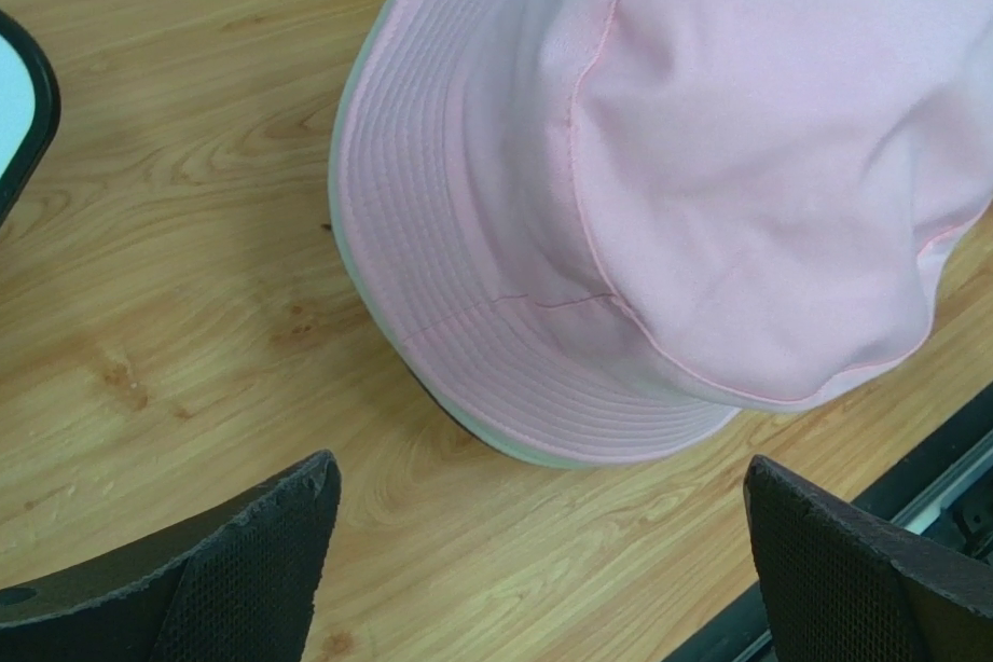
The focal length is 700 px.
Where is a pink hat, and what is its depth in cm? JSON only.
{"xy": [665, 173], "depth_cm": 19.0}
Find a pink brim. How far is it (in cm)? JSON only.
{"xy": [546, 408], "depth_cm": 26.4}
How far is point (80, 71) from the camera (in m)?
0.366
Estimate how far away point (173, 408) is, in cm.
35.3
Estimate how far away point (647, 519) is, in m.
0.428
